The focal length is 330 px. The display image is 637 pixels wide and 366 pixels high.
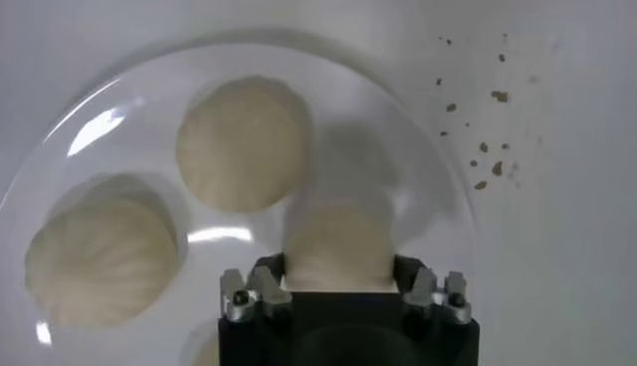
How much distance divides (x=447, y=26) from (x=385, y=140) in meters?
0.10

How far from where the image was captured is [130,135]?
216 mm

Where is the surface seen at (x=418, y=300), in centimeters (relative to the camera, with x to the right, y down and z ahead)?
(4.5, 5.5, 15.2)

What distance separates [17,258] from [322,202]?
0.20 m

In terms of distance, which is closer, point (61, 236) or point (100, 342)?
point (61, 236)

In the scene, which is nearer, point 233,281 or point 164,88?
point 233,281

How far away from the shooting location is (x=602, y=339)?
268 millimetres

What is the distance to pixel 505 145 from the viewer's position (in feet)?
0.83

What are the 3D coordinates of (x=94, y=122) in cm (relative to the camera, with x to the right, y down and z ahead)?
(-14.7, -4.0, 20.8)

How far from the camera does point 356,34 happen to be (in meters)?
0.24

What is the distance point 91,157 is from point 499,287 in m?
0.31

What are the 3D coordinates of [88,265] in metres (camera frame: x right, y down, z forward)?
(-0.141, 0.049, 0.195)

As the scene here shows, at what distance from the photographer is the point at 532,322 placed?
0.26 metres

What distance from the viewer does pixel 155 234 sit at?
0.702 feet

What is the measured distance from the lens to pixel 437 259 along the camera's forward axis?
0.800 feet

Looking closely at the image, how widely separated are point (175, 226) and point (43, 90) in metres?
0.13

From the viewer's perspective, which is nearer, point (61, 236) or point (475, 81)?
point (61, 236)

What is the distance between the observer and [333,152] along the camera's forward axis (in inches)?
9.22

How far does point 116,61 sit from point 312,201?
0.554 ft

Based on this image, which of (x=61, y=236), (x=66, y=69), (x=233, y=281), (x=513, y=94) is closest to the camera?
(x=233, y=281)

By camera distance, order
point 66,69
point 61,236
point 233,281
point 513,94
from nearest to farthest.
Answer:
point 233,281 → point 61,236 → point 66,69 → point 513,94

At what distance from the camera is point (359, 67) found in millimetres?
242

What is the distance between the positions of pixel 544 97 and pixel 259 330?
268mm
